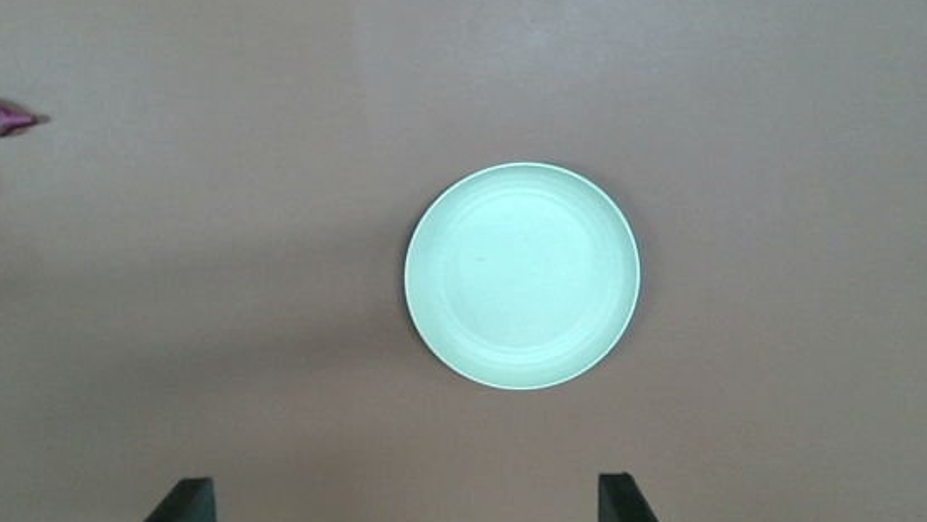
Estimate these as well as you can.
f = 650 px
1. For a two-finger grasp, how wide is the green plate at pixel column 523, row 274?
My estimate is 23.1 cm.
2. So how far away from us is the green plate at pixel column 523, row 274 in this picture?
It's about 64.5 cm away.
